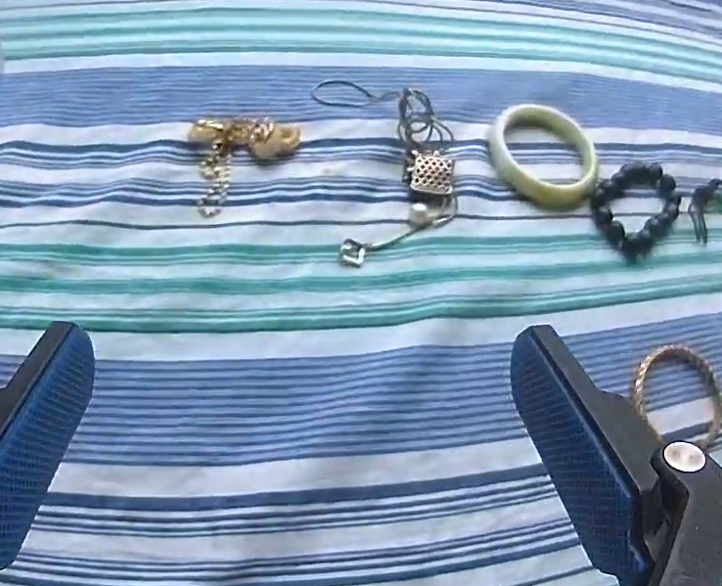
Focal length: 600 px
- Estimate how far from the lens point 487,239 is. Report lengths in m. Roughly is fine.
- Approximately 0.33 metres
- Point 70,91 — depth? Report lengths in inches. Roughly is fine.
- Approximately 13 inches
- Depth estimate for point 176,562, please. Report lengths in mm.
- Approximately 225 millimetres
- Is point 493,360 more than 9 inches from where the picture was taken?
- Yes
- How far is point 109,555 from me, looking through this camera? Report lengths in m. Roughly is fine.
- Approximately 0.22 metres
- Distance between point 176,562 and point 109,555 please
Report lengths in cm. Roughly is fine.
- Approximately 3 centimetres
